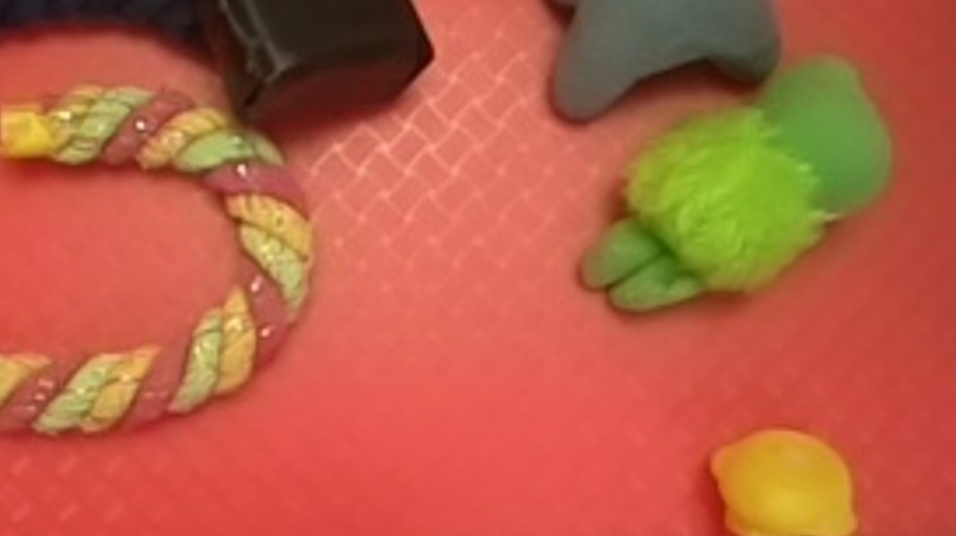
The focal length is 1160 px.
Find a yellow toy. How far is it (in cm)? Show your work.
Pixel: (782, 492)
Edge pixels: (722, 507), (851, 477)
Span in the image = √((851 - 722)² + (507 - 477)²) = 132 px
True span ≈ 3.1 cm
Depth = focal length · true span / span in the image = 1160 · 3.1 / 132 = 27.2 cm
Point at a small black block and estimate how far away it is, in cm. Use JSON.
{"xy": [309, 12], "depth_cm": 25.3}
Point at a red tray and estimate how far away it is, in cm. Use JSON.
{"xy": [348, 530], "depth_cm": 28.4}
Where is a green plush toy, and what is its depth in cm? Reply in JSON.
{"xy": [740, 187], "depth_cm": 26.6}
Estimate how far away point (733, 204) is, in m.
0.266
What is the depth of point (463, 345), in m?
0.288
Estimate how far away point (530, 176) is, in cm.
29.1
